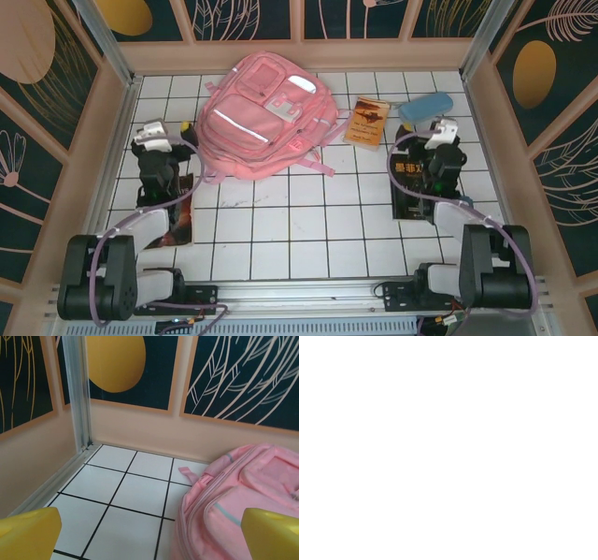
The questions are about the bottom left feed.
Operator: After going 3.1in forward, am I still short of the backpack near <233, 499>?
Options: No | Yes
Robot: Yes
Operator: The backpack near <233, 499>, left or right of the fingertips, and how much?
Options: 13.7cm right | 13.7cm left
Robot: 13.7cm right
